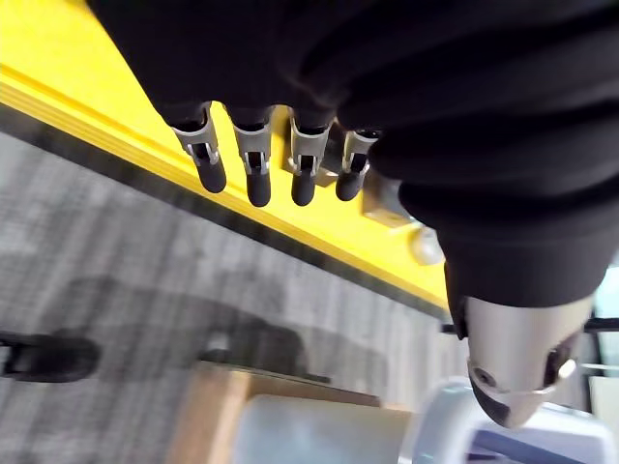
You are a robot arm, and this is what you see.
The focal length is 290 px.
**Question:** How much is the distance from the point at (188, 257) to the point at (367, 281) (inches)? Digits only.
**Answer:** 19.9

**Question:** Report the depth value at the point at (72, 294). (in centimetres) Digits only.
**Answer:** 47.0

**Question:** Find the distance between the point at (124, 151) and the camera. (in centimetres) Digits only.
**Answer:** 45.1

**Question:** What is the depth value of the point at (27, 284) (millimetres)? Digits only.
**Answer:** 441

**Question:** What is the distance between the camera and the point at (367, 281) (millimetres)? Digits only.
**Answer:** 873

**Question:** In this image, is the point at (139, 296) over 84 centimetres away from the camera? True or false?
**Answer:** false

